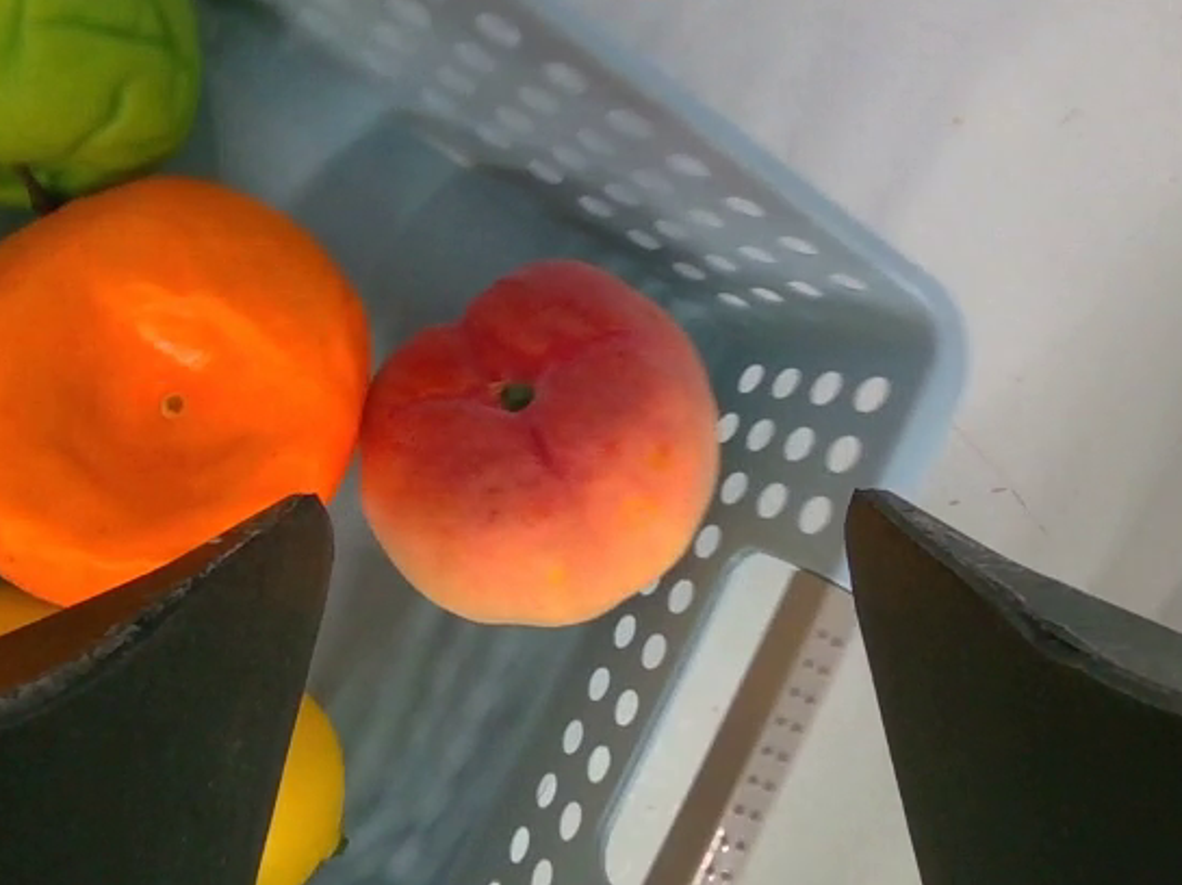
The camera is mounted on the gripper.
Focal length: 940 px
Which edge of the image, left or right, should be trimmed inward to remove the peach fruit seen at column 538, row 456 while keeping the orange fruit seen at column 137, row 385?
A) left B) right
B
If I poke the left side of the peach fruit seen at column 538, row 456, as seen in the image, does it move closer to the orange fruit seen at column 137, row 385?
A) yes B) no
B
